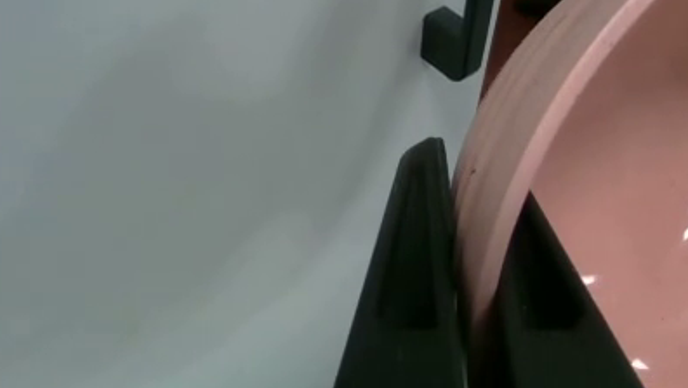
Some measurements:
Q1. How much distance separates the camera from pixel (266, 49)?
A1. It's roughly 147 mm from the lens.

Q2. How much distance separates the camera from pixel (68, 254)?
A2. It's roughly 155 mm from the lens.

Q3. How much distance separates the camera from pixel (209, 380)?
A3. It's roughly 242 mm from the lens.

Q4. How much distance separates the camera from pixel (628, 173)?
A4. It's roughly 146 mm from the lens.

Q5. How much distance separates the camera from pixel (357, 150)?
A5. It's roughly 199 mm from the lens.

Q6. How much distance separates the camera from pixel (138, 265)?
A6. It's roughly 172 mm from the lens.

